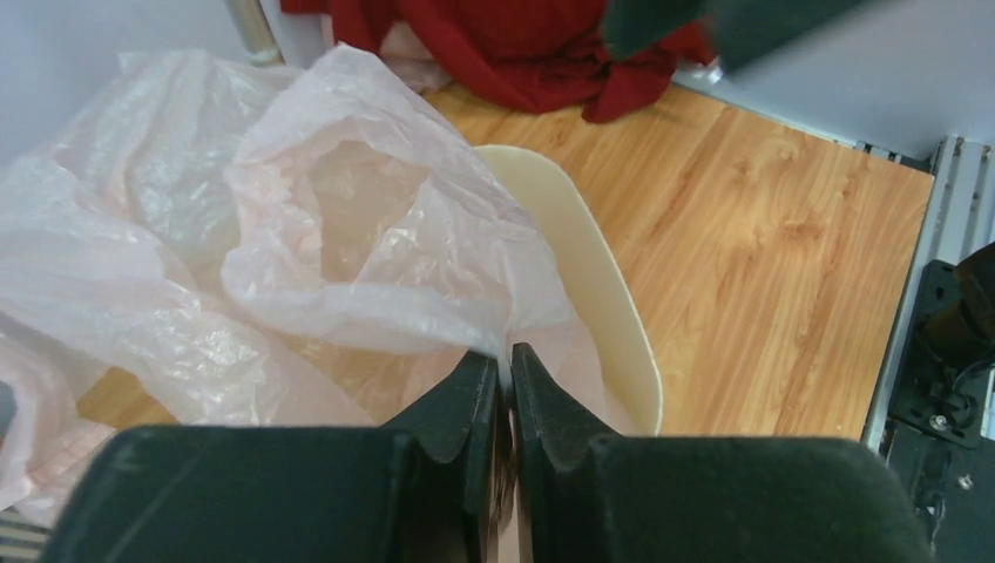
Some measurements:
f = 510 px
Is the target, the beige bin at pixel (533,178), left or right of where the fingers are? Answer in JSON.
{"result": "right"}
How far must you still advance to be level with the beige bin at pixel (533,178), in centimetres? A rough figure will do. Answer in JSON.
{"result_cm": 16}
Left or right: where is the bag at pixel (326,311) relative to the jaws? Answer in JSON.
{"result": "left"}
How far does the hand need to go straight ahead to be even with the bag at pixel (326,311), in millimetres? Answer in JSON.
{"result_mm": 7}
